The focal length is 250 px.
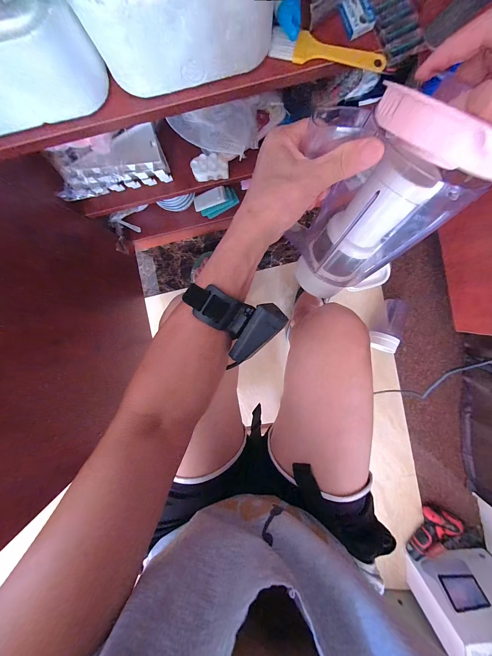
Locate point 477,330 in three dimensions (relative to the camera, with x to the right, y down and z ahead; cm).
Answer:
(60.9, 0.7, 64.9)

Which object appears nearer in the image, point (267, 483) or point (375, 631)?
point (375, 631)

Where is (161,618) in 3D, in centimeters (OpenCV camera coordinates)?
(-5.8, 20.0, 17.0)

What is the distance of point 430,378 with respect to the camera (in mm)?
812

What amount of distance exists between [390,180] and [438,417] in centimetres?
91.3

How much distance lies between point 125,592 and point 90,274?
1.819ft

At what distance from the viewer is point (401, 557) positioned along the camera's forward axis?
0.894 metres

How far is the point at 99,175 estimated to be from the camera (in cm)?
46.1

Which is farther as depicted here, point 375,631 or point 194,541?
point 194,541

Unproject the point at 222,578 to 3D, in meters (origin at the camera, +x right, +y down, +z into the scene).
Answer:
(-0.020, 0.213, 0.210)

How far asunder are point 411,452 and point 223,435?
793 mm

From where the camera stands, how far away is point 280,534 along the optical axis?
263mm

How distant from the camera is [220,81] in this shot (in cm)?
29.9

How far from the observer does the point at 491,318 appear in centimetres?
60.7

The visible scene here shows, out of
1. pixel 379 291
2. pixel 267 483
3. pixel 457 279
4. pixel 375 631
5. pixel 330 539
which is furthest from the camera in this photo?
pixel 379 291

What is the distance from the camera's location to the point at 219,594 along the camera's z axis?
0.653ft

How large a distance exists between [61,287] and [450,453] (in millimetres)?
1236

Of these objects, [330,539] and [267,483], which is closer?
[330,539]

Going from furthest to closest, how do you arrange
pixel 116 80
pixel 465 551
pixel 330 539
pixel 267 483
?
pixel 465 551 → pixel 267 483 → pixel 330 539 → pixel 116 80

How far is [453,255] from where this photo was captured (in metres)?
0.668

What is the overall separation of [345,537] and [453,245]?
72.9 cm

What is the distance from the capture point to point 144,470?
215 millimetres

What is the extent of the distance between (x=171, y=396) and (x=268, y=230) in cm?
19.2
